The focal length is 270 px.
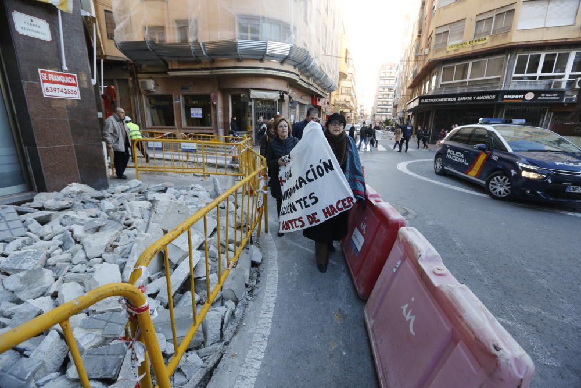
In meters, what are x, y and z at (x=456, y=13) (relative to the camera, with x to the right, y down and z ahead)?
(14.79, -16.06, 24.45)

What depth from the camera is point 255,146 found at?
1803 cm

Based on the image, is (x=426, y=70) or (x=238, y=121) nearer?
(x=238, y=121)

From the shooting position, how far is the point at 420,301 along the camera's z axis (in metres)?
1.76

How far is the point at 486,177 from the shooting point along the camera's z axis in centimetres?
719

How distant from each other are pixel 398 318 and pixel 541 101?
1064 inches

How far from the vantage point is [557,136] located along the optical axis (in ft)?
23.7

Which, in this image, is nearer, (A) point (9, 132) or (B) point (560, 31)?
(A) point (9, 132)

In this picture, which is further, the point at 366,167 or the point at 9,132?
the point at 366,167

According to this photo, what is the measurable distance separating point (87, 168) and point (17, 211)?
6.09 feet

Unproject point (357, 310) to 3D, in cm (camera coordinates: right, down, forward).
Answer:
(68, 120, 281)

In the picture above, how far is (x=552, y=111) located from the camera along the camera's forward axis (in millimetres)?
21031

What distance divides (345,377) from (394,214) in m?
1.51

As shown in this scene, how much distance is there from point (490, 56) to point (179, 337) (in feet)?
97.2

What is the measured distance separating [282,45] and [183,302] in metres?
15.4

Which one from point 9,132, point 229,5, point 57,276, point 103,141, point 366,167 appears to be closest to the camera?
point 57,276

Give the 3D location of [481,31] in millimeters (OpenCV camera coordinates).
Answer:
(15853, -13512, 22781)

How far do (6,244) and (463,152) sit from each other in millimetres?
10229

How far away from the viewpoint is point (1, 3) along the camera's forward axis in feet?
14.8

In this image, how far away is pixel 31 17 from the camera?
4.86m

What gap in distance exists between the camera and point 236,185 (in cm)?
308

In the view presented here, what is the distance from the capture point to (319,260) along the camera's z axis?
355 centimetres

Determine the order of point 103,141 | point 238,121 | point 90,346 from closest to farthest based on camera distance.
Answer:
point 90,346
point 103,141
point 238,121
